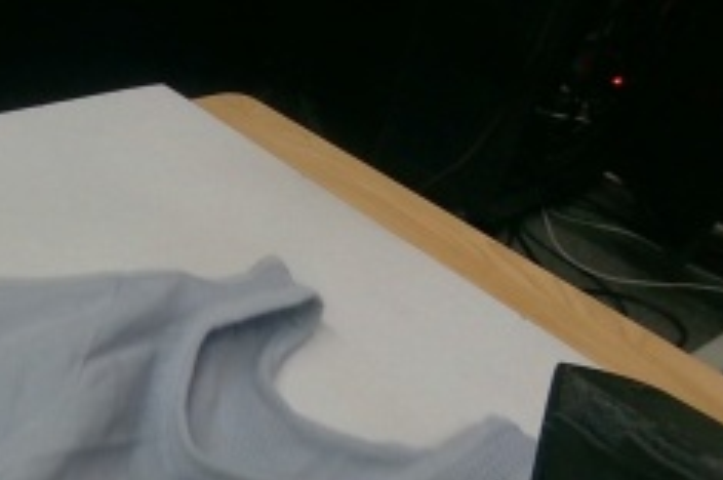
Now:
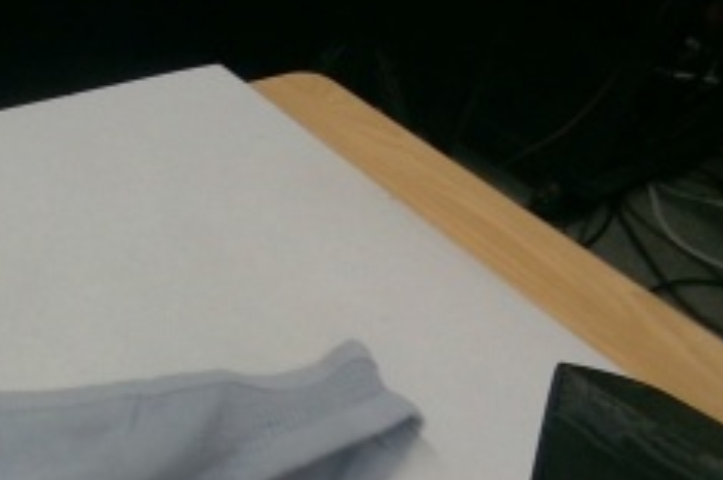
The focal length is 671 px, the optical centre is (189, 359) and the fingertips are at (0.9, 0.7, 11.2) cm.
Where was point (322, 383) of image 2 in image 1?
[251, 281]
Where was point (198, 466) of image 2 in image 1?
[163, 321]
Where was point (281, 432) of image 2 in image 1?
[223, 303]
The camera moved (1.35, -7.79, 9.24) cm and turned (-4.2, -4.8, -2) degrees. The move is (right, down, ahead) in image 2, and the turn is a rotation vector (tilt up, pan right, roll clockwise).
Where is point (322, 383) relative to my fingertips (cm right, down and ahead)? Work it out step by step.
In image 1: (251, 281)
Lens distortion: small
Without the rotation = (251, 281) rotated by (4.2, 4.8, 2) degrees = (313, 233)
Disparity in y = 233 − 383 = -150 px
Pixels from centre = 233 − 359 = -126 px
Depth = (focal length × move down − pixels from centre × move ahead) ÷ disparity = (671 × (-7.79) − (-126) × 9.24) ÷ (-150) = (-5227.09 − (-1164.24)) ÷ (-150) = -4062.85 ÷ (-150) = 27.1 cm
Right of the camera = (x − centre x) × depth ÷ focal length = (322 − 189) × 27.1 ÷ 671 = 5.4 cm
Down from the camera = (y − centre y) × depth ÷ focal length = (383 − 359) × 27.1 ÷ 671 = 1.0 cm
From the fingertips = (right, down, depth) − fingertips = (5.4, 1.0, 27.1) − (0.9, 0.7, 11.2) = (4.5, 0.3, 15.9) cm
Between the fingers? no
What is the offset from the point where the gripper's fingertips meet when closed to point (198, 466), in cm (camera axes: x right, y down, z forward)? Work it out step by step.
In image 1: (163, 321)
Lens distortion: small
Without the rotation = (163, 321) rotated by (4.2, 4.8, 2) degrees = (221, 271)
Disparity in y = 271 − 466 = -195 px
Pixels from centre = 271 − 359 = -88 px
Depth = (focal length × move down − pixels from centre × move ahead) ÷ disparity = (671 × (-7.79) − (-88) × 9.24) ÷ (-195) = (-5227.09 − (-813.12)) ÷ (-195) = -4413.97 ÷ (-195) = 22.6 cm
Right of the camera = (x − centre x) × depth ÷ focal length = (198 − 189) × 22.6 ÷ 671 = 0.3 cm
Down from the camera = (y − centre y) × depth ÷ focal length = (466 − 359) × 22.6 ÷ 671 = 3.6 cm
From the fingertips = (right, down, depth) − fingertips = (0.3, 3.6, 22.6) − (0.9, 0.7, 11.2) = (-0.6, 2.9, 11.4) cm
Between the fingers? no
